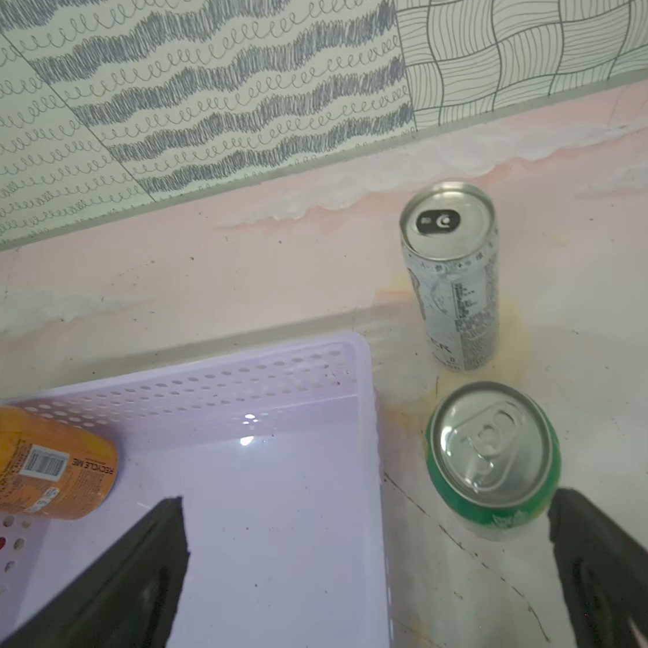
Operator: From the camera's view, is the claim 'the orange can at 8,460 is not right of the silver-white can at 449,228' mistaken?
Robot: No
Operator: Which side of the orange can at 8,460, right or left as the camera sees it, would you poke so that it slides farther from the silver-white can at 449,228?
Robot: Right
